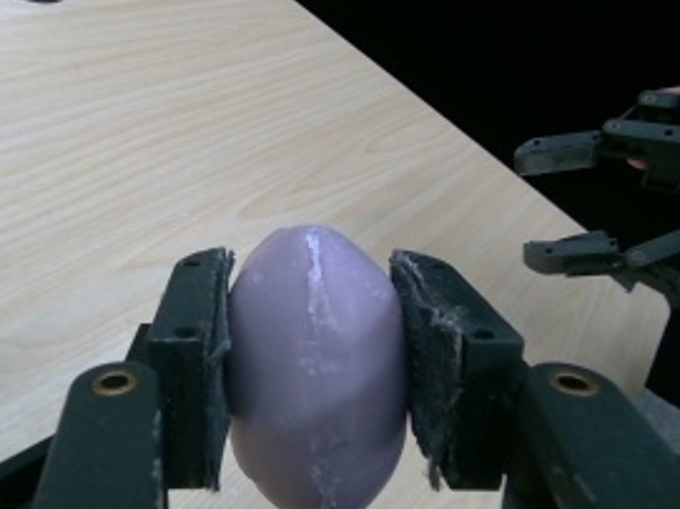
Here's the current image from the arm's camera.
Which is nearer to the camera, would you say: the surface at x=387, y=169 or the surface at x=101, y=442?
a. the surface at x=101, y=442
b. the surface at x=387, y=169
a.
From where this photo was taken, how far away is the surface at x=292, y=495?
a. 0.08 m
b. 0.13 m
a.
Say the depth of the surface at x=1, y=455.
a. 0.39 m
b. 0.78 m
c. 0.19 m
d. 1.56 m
c.
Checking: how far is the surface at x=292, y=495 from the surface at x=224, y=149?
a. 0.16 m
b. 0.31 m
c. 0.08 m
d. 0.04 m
b.
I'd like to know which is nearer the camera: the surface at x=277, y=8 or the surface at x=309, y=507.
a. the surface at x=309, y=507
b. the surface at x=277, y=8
a.
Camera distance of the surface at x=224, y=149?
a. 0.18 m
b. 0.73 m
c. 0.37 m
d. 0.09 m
c.
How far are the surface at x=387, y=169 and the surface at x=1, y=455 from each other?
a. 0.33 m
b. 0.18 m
a.
